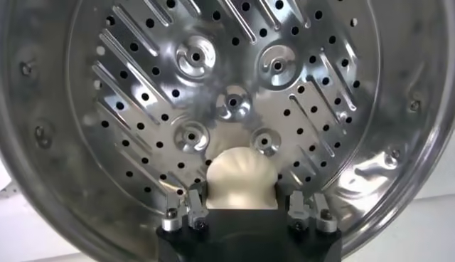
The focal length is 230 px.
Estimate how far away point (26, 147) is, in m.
0.149
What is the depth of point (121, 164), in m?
0.227
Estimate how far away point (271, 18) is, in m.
0.193
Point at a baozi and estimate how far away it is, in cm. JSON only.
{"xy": [241, 176], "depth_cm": 21.9}
